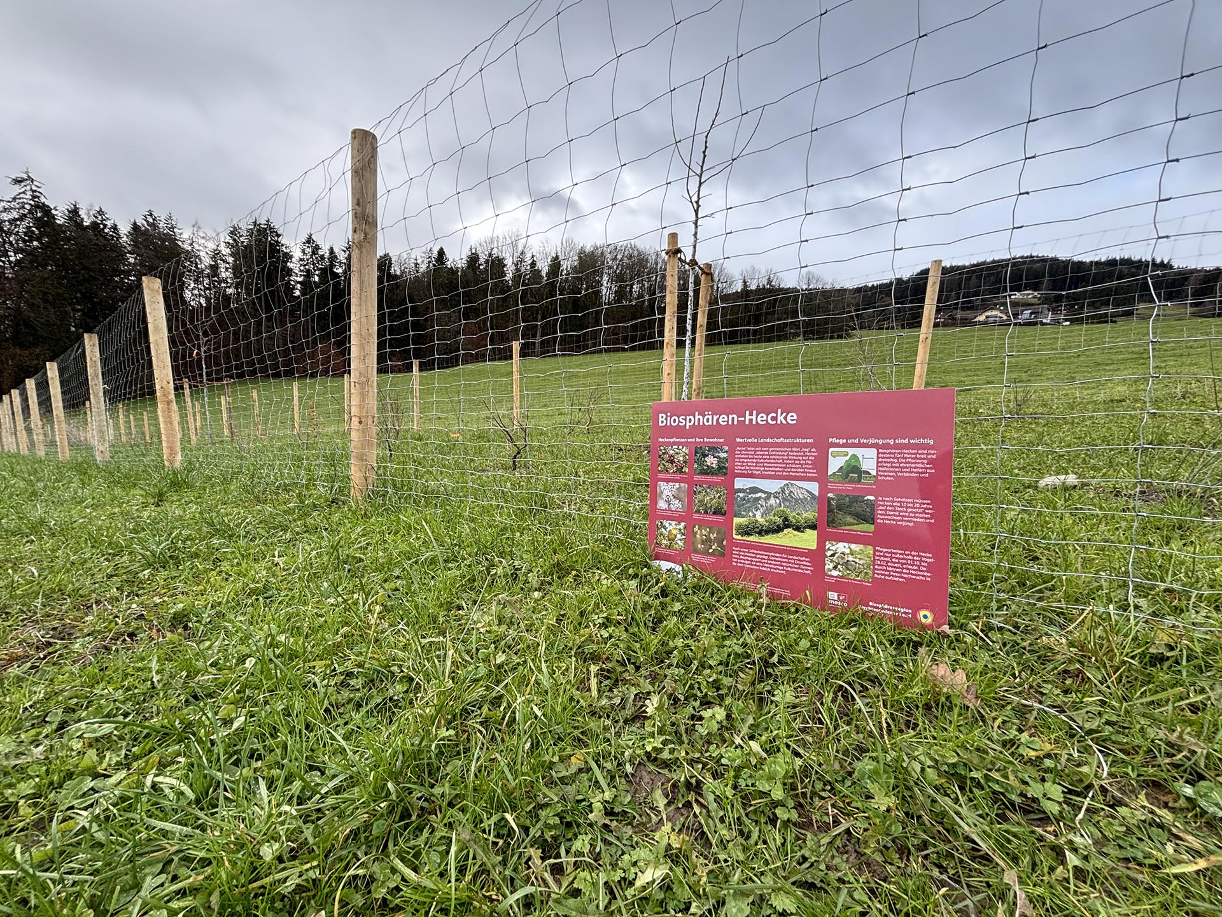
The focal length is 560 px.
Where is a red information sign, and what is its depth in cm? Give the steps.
Pixel: (813, 497)
Edges: (652, 467), (949, 519)
Size in the image = √((949 − 652)² + (519 − 467)²) = 302 px
Physical size ≈ 75.2 cm
Depth = focal length × physical size / size in the image = 560 × 75.2 / 302 = 139.4 cm
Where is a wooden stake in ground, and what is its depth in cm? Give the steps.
Pixel: (363, 312)
Edges: (363, 132), (363, 495)
Size in the image = 495 − 132 = 363 px
Physical size ≈ 156.6 cm
Depth = focal length × physical size / size in the image = 560 × 156.6 / 363 = 241.6 cm
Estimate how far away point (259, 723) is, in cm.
116.6
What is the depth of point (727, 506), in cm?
154.7
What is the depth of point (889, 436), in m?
1.31
